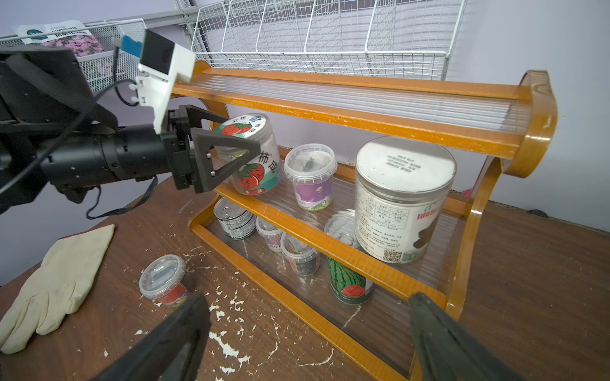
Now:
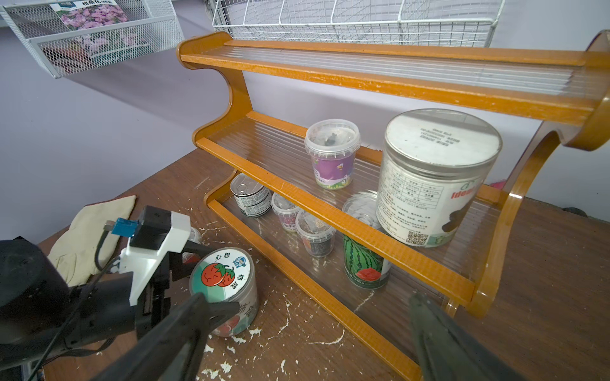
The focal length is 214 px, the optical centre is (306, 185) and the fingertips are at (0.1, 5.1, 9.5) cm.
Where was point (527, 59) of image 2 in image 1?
[473, 93]
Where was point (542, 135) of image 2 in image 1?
[491, 158]
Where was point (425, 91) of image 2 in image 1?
[386, 126]
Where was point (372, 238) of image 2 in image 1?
[352, 258]
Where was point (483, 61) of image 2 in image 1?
[437, 93]
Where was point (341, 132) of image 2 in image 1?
[318, 157]
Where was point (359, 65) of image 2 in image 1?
[331, 97]
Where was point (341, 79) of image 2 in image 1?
[312, 114]
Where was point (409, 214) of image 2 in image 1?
[382, 234]
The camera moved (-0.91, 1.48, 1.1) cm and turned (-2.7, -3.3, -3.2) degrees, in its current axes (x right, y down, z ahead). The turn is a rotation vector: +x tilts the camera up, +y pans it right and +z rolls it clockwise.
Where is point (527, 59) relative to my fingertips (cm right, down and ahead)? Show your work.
Match in image 1: (473, 93)
Lens distortion: small
Without the rotation = (473, 93) rotated by (2.7, 3.3, 3.2) degrees = (503, 86)
Shift in y = 86 − 59 = 27 px
Pixels from centre = 86 − 185 = -99 px
Depth = (focal length × move down − pixels from centre × move ahead) / shift = (214 × 1.48 − (-99) × 1.1) / 27 = (316.72 − (-108.9)) / 27 = 425.62 / 27 = 15.8 cm
Right of the camera ≈ 16.4 cm
Down from the camera ≈ -8.7 cm
From the fingertips = (right, down, depth) − fingertips = (16.4, -8.7, 15.8) − (0.1, 5.1, 9.5) = (16.3, -13.8, 6.3) cm
Between the fingers? no
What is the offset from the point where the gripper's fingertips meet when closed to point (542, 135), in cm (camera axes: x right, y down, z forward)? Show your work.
Match in image 1: (491, 158)
Lens distortion: small
Without the rotation = (491, 158) rotated by (2.7, 3.3, 3.2) degrees = (517, 157)
Shift in x = 517 − 542 = -25 px
Pixels from centre = 517 − 306 = 211 px
Depth = (focal length × move right − pixels from centre × move ahead) / shift = (214 × (-0.91) − 211 × 1.1) / (-25) = (-194.74 − 232.1) / (-25) = -426.84 / (-25) = 17.1 cm
Right of the camera ≈ 19.0 cm
Down from the camera ≈ -3.7 cm
From the fingertips = (right, down, depth) − fingertips = (19.0, -3.7, 17.1) − (0.1, 5.1, 9.5) = (18.9, -8.8, 7.6) cm
Between the fingers? no
